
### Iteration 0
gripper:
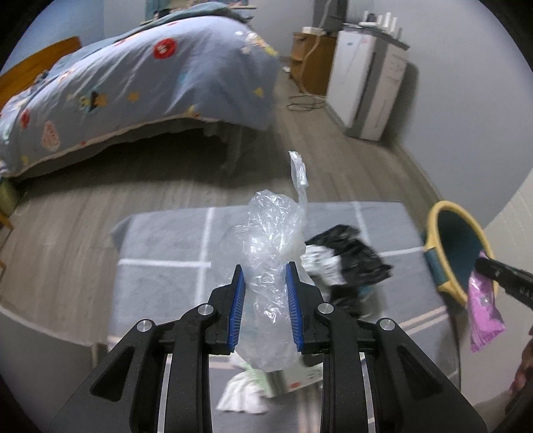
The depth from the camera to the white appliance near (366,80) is 69.0 cm.
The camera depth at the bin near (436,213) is 30.4 cm.
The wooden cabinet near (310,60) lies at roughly 109.9 cm from the camera.
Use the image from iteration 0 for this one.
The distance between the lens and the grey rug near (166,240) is 27.7 cm.

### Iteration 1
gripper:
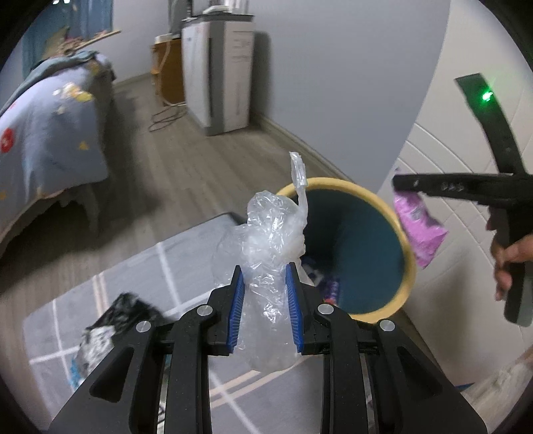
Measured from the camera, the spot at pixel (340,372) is 4.5 cm away.
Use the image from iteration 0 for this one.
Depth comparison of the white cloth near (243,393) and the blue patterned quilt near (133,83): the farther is the blue patterned quilt.
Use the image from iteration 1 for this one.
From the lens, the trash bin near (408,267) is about 26.1 cm away.
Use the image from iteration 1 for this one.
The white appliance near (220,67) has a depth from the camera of 66.8 cm.
